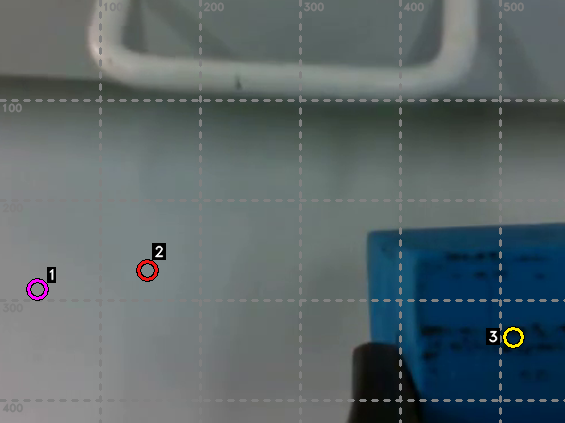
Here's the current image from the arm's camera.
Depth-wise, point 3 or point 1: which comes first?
Point 3.
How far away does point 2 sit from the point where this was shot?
23.0cm.
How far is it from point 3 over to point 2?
15.3cm.
